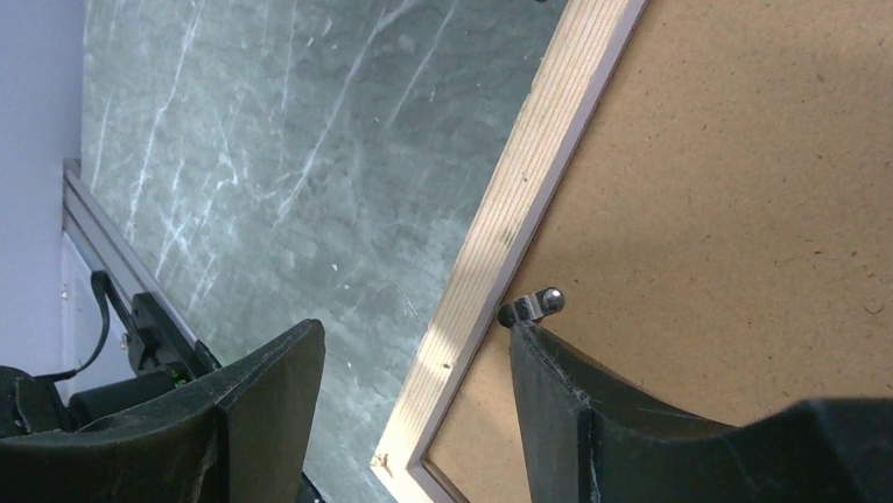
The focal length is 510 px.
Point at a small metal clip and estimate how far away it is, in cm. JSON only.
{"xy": [534, 304], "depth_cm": 14.9}
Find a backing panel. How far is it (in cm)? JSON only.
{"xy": [750, 189], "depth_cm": 11.0}
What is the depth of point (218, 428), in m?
0.08
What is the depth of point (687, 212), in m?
0.12
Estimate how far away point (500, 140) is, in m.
0.16
